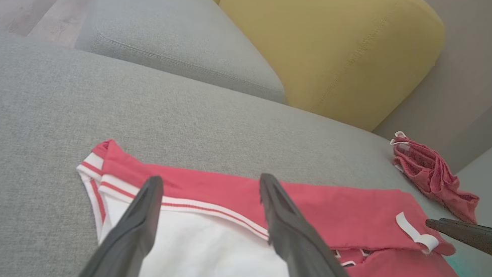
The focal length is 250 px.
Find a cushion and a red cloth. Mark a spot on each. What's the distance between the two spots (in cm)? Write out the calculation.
Cushion: at (157, 26), depth ≈ 59.7 cm
Red cloth: at (418, 161), depth ≈ 46.1 cm
Offset across the image ≈ 62.6 cm
Depth offset = 59.7 - 46.1 = 13.6 cm
Straight-line distance = √(offset across the image² + depth offset²) = √(62.6² + 13.6²) = 64.1 cm
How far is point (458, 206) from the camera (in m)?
0.424
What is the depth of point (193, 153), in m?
0.264
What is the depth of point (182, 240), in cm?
17.1
